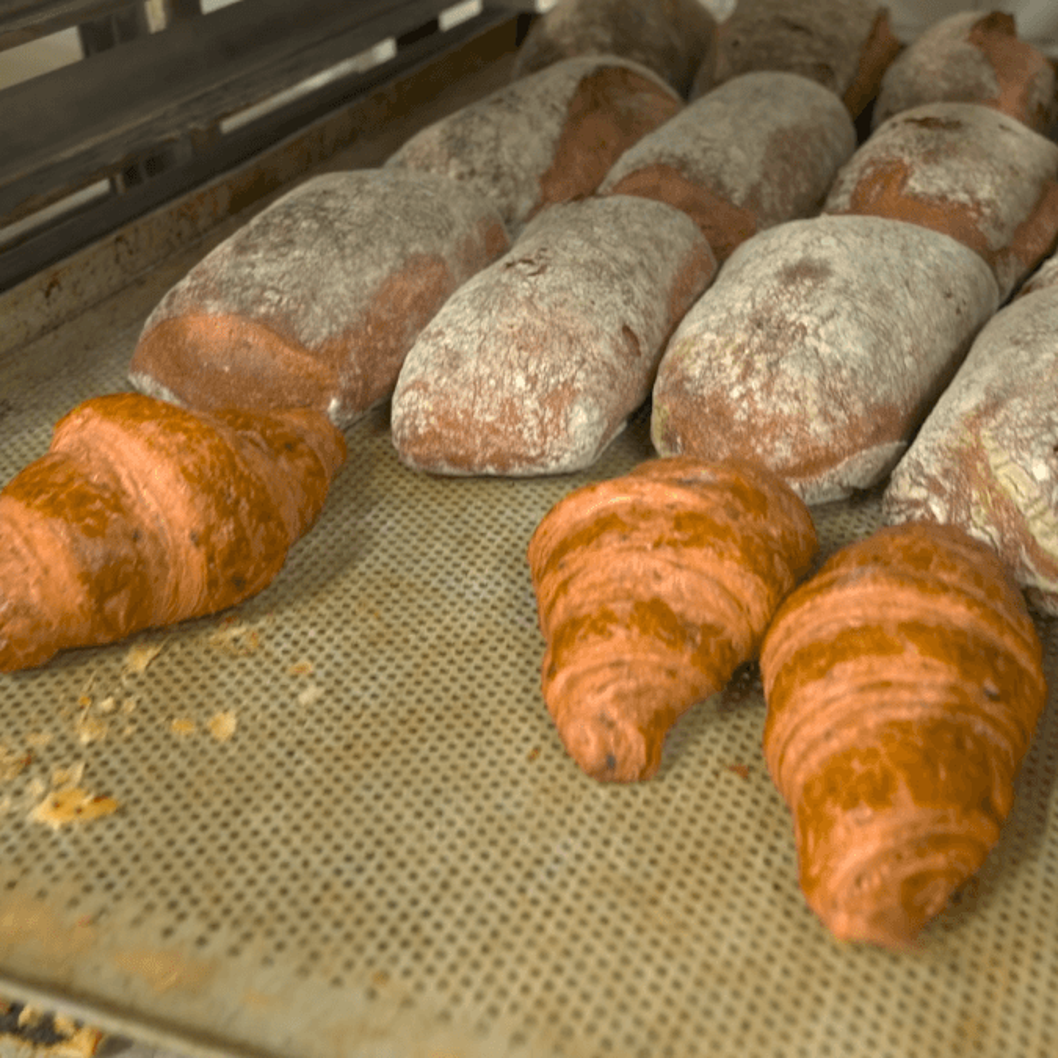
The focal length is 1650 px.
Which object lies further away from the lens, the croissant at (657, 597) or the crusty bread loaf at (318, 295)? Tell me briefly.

the crusty bread loaf

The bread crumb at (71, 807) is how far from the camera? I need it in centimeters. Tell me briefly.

49.9 centimeters.

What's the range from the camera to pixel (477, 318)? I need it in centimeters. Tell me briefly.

63.5 centimeters or so.

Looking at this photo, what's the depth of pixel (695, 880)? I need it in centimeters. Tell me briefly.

Approximately 48.2 centimeters.

